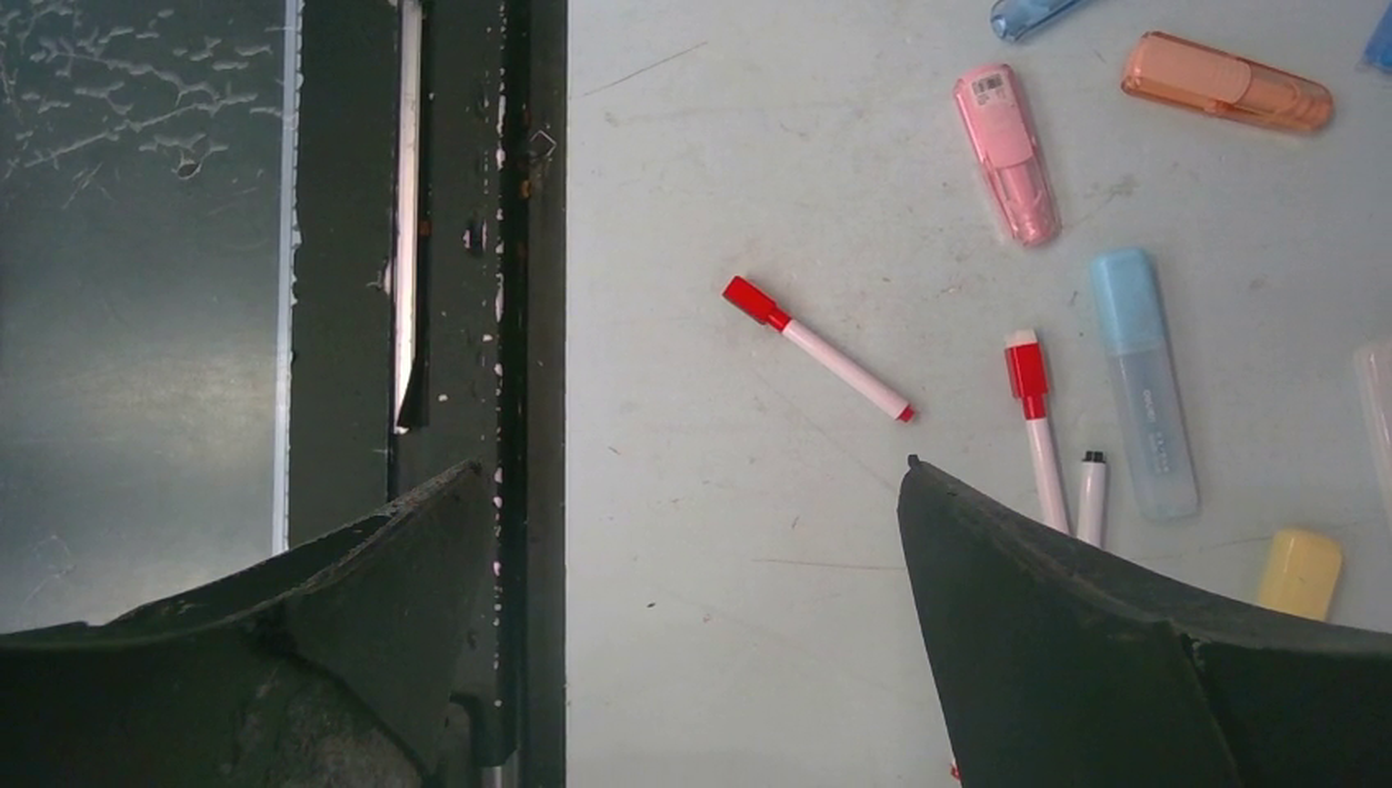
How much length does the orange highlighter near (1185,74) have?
9 cm

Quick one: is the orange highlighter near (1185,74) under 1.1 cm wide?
No

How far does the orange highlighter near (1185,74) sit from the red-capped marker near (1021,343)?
14 cm

